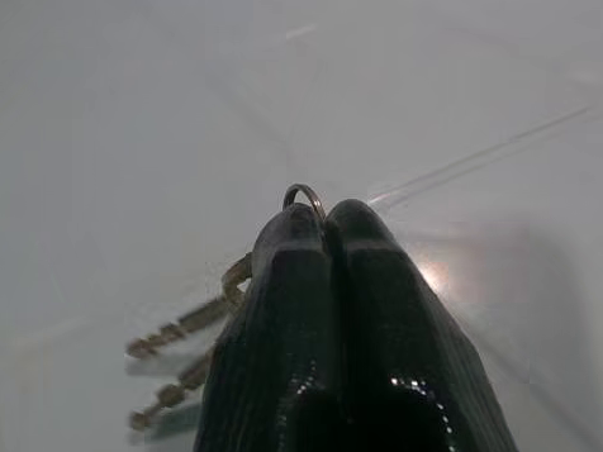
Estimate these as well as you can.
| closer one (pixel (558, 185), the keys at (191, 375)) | the keys at (191, 375) |
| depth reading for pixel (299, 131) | 18.9 cm |
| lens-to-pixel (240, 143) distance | 18.7 cm |
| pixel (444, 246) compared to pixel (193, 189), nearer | pixel (444, 246) |
